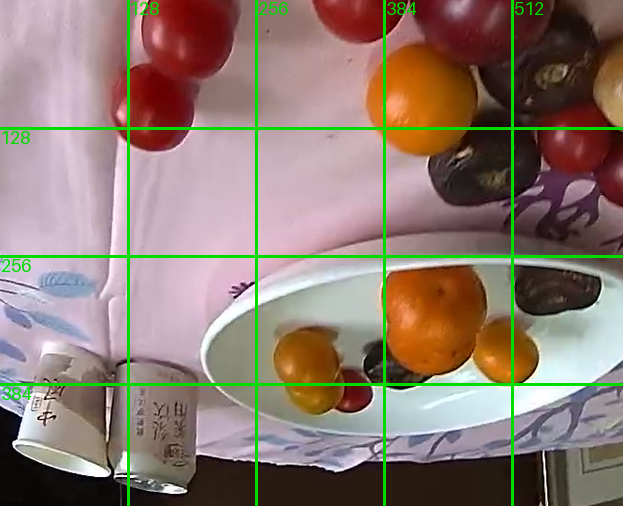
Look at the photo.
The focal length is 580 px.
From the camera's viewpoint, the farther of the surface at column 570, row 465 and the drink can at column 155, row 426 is the surface at column 570, row 465.
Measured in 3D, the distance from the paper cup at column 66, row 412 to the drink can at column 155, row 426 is 0.063 m.
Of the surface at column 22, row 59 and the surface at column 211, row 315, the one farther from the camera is the surface at column 211, row 315.
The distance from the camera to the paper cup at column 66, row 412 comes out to 0.370 m.
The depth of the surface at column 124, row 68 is 0.195 m.
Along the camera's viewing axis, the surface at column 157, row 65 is 0.167 m out.
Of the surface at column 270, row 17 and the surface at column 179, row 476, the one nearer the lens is the surface at column 270, row 17.
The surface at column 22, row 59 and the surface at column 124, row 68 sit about 0.042 m from each other.
